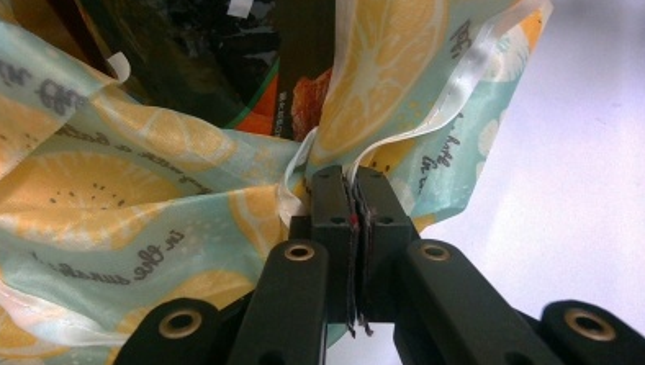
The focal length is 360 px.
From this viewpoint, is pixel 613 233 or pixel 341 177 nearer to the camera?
pixel 341 177

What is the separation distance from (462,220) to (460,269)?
10.6cm

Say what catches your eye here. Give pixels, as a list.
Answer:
- fabric (130,193)

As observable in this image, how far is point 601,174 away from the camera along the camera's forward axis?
0.580 ft

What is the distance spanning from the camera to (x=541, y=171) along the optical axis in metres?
0.178

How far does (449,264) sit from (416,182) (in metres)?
0.036

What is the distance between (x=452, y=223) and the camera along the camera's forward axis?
0.162m

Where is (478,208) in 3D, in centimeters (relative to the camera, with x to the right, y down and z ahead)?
(7.2, 1.2, 16.6)

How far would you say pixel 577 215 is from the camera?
165mm

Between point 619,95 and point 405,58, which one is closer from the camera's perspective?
point 405,58

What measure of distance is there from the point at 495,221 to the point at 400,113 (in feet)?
0.319

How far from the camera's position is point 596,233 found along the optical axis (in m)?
0.160

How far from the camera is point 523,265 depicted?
0.151 metres

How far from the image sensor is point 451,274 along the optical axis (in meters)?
0.063

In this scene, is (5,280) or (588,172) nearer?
(5,280)

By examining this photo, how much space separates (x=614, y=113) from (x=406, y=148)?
173mm

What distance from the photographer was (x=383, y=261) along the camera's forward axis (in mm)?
74

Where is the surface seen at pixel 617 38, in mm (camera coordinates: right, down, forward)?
(190, -93, 233)
